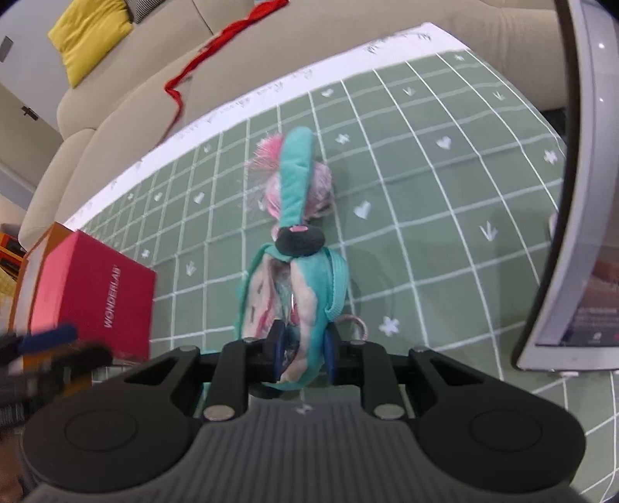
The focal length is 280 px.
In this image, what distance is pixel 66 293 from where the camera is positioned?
195 millimetres

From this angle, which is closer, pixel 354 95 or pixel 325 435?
pixel 325 435

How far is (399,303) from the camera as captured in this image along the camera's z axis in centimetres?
19.5

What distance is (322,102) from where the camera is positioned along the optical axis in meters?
0.322

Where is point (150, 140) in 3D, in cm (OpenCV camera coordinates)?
(-34.1, -26.4, 53.2)

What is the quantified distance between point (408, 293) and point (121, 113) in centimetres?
109.9

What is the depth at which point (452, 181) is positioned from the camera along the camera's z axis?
213 millimetres

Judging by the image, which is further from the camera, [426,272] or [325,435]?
[426,272]

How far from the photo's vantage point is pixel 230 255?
27.7 cm

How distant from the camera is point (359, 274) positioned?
0.216 m

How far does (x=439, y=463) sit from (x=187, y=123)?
0.608m

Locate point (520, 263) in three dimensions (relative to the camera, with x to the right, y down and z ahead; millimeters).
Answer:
(154, 2, 166)

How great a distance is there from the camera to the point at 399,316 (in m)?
0.191

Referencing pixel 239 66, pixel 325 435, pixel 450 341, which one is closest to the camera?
pixel 325 435

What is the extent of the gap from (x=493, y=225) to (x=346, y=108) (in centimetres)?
21.1

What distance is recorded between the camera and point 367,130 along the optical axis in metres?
0.273

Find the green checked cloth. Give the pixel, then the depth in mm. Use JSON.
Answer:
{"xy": [445, 201], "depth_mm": 209}

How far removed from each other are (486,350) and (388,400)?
0.459 ft
